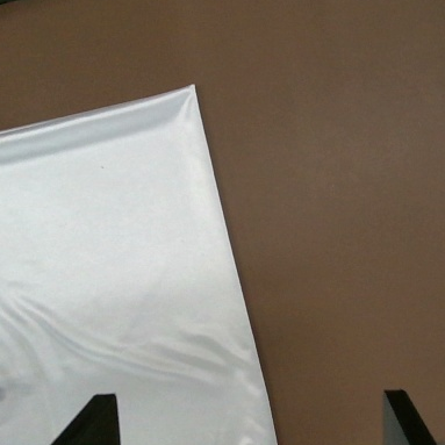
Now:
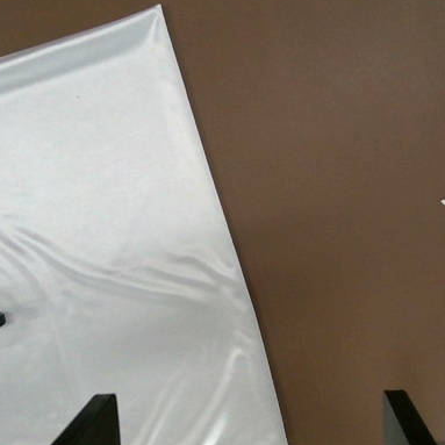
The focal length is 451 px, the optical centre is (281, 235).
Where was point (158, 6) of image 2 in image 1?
[192, 86]
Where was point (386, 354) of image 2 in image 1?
out of view
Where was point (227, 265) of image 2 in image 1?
[242, 346]
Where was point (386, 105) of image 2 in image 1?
[411, 192]
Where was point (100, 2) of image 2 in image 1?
[134, 79]
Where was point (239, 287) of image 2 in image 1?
[254, 371]
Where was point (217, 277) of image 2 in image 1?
[231, 358]
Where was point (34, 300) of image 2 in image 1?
[30, 375]
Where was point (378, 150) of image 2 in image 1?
[402, 236]
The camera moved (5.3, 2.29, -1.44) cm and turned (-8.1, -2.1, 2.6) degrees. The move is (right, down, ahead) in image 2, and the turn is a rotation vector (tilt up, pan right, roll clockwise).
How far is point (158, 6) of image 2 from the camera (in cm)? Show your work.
In image 1: (192, 86)
Lens distortion: small
Corrected for the turn = (192, 86) rotated by (8.1, 2.1, -2.6) degrees = (196, 17)
Shift in x = 196 - 158 = 38 px
Pixels from centre = 196 - 281 = -85 px
Depth = (focal length * move right - pixels from centre * move ahead) / shift = (451 * 5.3 - (-85) * (-1.44)) / 38 = (2390.3 - 122.4) / 38 = 2267.9 / 38 = 59.7 cm
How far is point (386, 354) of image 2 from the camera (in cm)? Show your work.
In image 1: out of view, so can't triangulate
Depth by eye ~ 67.1 cm
